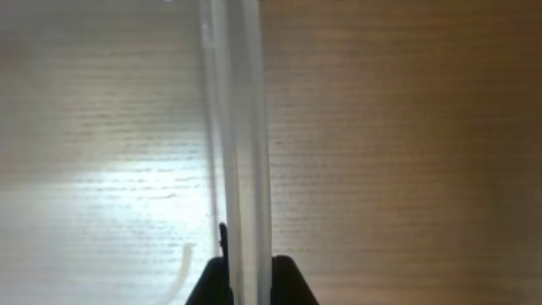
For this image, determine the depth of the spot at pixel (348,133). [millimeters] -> 225 millimeters
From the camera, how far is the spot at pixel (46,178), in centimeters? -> 21.6 centimeters
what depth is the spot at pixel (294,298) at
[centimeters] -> 7.8 centimeters
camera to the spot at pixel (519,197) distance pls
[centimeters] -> 25.8 centimeters
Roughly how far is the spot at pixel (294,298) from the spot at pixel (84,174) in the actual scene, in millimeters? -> 168 millimeters
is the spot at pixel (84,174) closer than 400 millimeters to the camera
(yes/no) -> Yes
